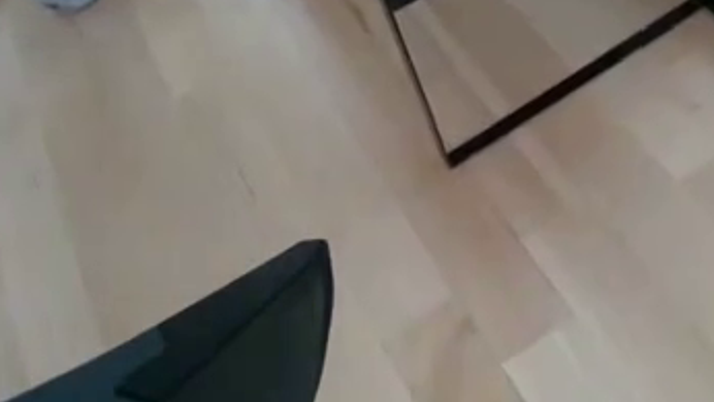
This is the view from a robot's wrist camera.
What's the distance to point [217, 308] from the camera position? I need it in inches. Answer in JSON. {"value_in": 3.3}
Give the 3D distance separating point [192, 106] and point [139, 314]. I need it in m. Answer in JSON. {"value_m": 0.152}
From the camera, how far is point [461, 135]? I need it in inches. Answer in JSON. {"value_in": 16.5}
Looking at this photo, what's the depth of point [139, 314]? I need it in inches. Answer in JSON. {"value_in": 16.9}
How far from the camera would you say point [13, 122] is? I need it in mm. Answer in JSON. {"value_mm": 542}
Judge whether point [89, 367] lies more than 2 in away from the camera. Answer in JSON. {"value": true}
